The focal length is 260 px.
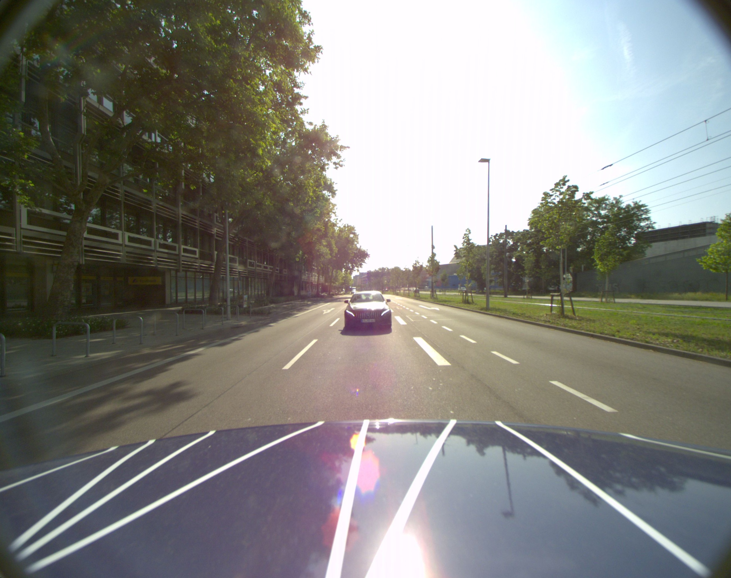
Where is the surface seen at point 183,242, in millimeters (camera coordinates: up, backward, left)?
(4885, -25202, 18038)

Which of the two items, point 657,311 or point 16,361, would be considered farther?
point 657,311

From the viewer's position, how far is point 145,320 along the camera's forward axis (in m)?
14.4

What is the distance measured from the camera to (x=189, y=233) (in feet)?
82.6

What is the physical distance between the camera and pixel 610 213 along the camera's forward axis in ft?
183

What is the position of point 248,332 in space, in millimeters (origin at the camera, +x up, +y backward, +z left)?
(-1725, -11060, 5083)

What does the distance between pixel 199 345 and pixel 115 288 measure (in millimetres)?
18680

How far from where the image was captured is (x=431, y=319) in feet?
42.8

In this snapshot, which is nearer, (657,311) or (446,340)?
(446,340)

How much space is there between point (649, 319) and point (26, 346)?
21.7 meters

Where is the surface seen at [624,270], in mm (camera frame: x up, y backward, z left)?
(3290, -39627, -39793)

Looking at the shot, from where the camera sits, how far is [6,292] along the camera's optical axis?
556 inches

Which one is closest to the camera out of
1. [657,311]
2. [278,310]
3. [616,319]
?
[616,319]

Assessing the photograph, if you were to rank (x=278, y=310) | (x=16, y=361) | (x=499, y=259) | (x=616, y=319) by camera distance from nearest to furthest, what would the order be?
1. (x=16, y=361)
2. (x=616, y=319)
3. (x=278, y=310)
4. (x=499, y=259)

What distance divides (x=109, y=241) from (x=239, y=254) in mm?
18383

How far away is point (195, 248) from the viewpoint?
2533cm

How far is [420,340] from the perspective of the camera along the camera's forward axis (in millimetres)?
8015

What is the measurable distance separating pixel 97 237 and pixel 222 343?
584 inches

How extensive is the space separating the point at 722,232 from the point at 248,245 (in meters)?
49.6

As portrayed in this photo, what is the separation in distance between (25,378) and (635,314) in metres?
21.6

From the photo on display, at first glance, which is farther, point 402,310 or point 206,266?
point 206,266

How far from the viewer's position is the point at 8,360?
21.3ft

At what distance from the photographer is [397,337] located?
8.76m
